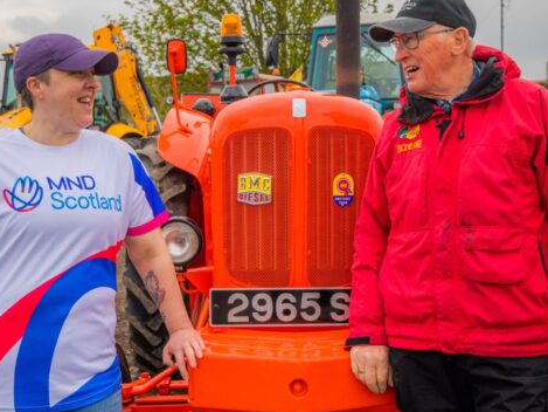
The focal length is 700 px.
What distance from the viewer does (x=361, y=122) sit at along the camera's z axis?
2852 millimetres

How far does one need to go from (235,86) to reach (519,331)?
101 inches

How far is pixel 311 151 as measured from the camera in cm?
283

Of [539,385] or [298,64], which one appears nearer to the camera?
[539,385]

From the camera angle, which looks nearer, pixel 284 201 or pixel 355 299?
pixel 355 299

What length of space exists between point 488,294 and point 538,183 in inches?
14.0

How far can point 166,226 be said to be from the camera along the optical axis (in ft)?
10.3

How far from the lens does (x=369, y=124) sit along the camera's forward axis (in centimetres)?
286

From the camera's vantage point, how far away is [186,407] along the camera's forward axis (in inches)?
101

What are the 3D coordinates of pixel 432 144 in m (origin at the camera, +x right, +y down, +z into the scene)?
(0.48, -0.19, 2.13)

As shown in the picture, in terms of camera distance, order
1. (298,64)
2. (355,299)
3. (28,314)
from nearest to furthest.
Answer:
(28,314), (355,299), (298,64)

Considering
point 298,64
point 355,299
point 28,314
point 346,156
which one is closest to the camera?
point 28,314

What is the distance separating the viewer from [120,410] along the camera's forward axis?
2014mm

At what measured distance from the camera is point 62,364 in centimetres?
184

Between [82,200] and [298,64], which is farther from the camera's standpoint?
[298,64]

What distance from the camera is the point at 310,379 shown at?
229cm

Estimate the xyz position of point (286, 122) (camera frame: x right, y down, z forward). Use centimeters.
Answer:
(5, -34, 282)

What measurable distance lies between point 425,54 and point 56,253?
126cm

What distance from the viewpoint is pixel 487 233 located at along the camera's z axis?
6.57ft

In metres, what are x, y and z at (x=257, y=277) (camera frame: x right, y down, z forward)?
(-0.07, 0.30, 2.91)

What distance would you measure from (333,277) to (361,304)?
614mm

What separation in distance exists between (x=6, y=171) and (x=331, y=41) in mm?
4968

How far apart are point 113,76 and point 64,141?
10.2 meters
